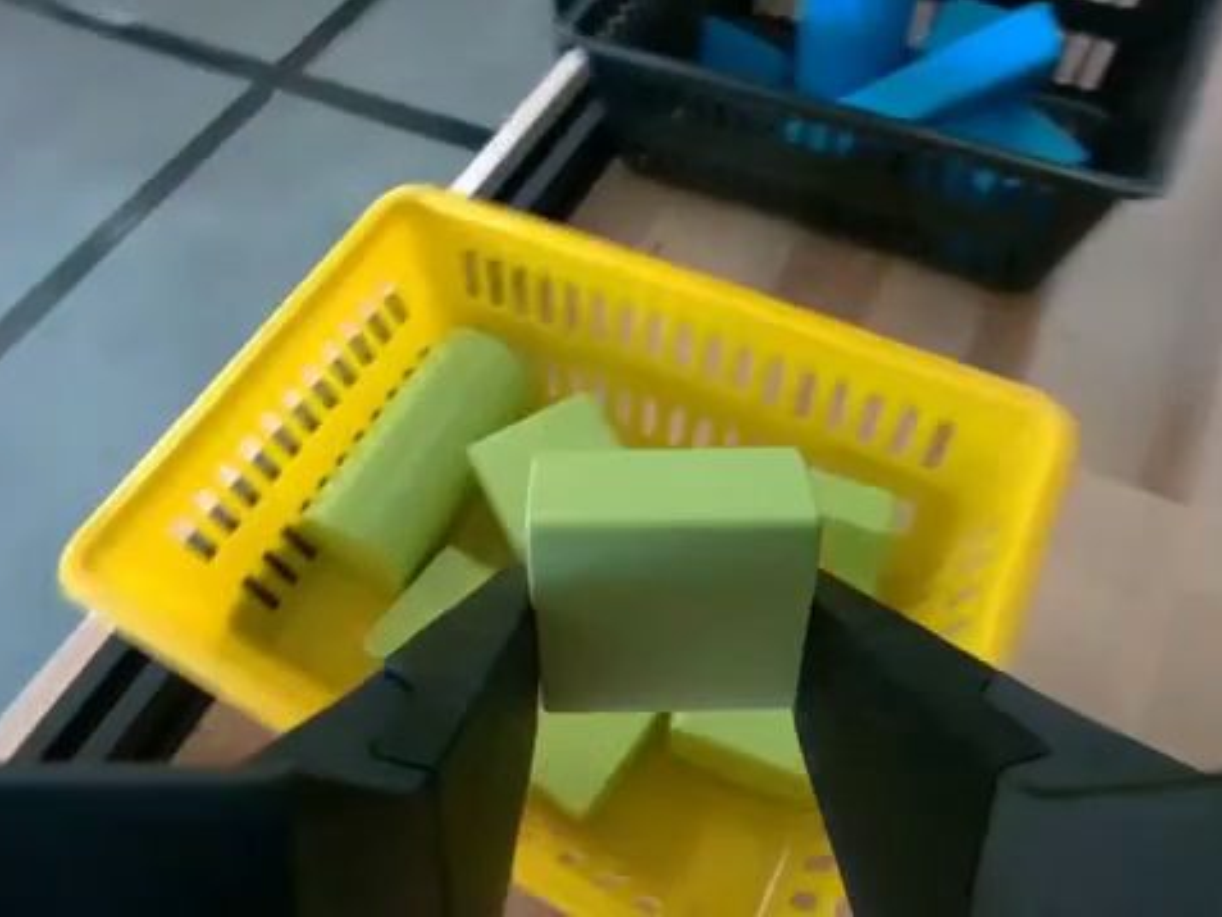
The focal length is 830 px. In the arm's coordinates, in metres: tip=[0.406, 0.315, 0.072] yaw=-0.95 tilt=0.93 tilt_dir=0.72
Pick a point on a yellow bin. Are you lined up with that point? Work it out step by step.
Yellow bin: at (260, 457)
Going straight down, the gripper lands at: (672, 608)
Offset right in the picture ≈ -0.088 m
Offset up in the picture ≈ 0.054 m
Picture right, in the arm's axes = (cos(yaw), sin(yaw)) = (cos(-0.95), sin(-0.95)) = (0.582, -0.813)
Picture up, in the arm's axes = (-sin(yaw), cos(yaw)) = (0.813, 0.582)
Move = offset right * picture right + offset up * picture up = -0.088 * (0.582, -0.813) + 0.054 * (0.813, 0.582) = (-0.007, 0.103) m
Goal = tip + move = (0.406, 0.315) + (-0.007, 0.103) = (0.399, 0.418) m
Length of the move = sqrt((-0.007)^2 + 0.103^2) = 0.103 m
Lined up (within 0.02 m)? 0.103 >= 0.02, so no
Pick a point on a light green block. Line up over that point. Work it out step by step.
Light green block: at (667, 572)
Going straight down, the gripper lands at: (672, 608)
Offset right in the picture ≈ 0.000 m
Offset up in the picture ≈ -0.005 m (measured in the arm's xy plane; from this camera angle, the point appears above the landing spot)
Picture right, in the arm's axes = (cos(yaw), sin(yaw)) = (cos(-0.95), sin(-0.95)) = (0.582, -0.813)
Picture up, in the arm's axes = (-sin(yaw), cos(yaw)) = (0.813, 0.582)
Move = offset right * picture right + offset up * picture up = 0.000 * (0.582, -0.813) + (-0.005) * (0.813, 0.582) = (-0.004, -0.003) m
Goal = tip + move = (0.406, 0.315) + (-0.004, -0.003) = (0.402, 0.312) m
Length of the move = sqrt((-0.004)^2 + (-0.003)^2) = 0.005 m
Already lined up (within 0.02 m)? 0.005 < 0.02, so yes
